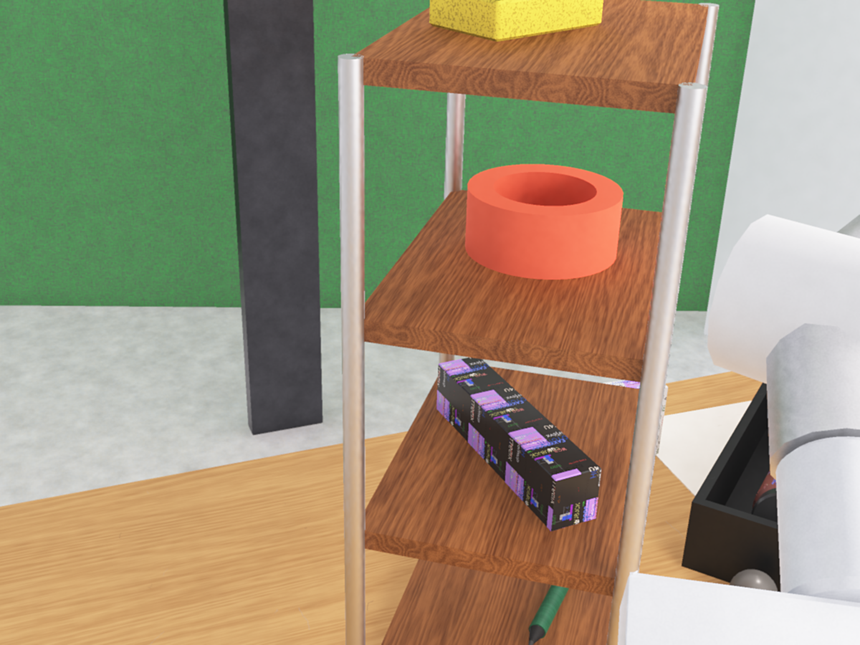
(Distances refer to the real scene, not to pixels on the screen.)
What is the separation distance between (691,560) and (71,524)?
23.84 inches

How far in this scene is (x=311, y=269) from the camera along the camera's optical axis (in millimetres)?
2701

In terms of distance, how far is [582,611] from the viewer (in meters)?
0.937

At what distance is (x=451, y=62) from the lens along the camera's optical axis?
60.6 centimetres

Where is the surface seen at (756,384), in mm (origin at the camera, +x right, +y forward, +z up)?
(413, 1346, -78)

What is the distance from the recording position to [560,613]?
0.934 meters

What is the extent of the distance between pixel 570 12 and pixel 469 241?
7.04 inches

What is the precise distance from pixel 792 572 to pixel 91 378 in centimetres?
296.0

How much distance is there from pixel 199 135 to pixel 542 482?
2.741 m

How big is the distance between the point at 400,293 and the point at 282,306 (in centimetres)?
202.3

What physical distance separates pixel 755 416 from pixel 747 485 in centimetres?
7.5

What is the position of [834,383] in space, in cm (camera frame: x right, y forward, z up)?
(14.7, 38.6, -2.2)

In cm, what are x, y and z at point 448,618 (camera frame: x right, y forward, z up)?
(1.6, 92.5, -25.7)

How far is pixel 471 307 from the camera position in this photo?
2.322 ft

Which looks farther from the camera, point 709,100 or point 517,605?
point 709,100

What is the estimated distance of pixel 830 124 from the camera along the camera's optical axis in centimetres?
278.9

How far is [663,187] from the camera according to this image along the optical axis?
11.217ft

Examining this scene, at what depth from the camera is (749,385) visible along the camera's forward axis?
134.4cm

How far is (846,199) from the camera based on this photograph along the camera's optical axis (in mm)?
2773

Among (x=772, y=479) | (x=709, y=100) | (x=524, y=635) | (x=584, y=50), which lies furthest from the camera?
(x=709, y=100)

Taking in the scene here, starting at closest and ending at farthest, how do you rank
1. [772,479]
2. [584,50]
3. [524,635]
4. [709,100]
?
[584,50], [524,635], [772,479], [709,100]

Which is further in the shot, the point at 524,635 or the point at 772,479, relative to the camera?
the point at 772,479

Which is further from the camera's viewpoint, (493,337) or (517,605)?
(517,605)
